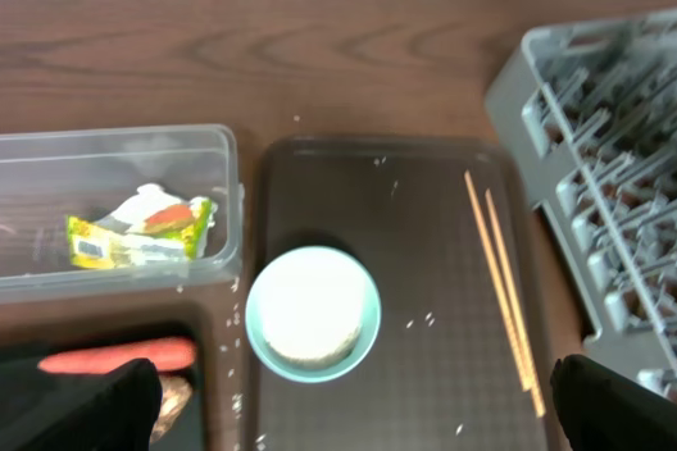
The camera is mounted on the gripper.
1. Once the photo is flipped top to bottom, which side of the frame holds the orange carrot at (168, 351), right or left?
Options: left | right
left
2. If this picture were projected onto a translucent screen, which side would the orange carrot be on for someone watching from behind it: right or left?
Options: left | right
right
